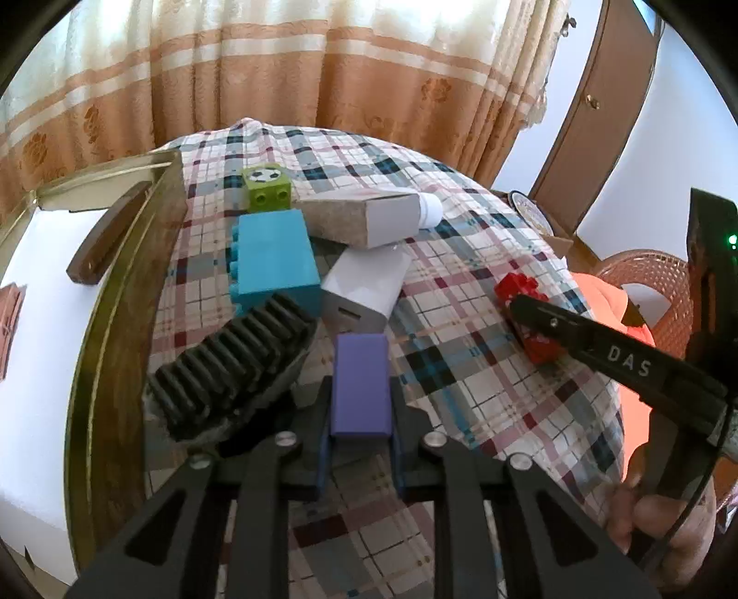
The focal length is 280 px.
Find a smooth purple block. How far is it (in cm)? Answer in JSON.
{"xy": [360, 404], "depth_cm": 8.8}
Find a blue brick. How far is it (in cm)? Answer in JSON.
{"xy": [272, 256], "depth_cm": 13.2}
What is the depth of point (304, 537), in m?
0.086
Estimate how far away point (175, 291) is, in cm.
14.5
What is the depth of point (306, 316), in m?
0.104
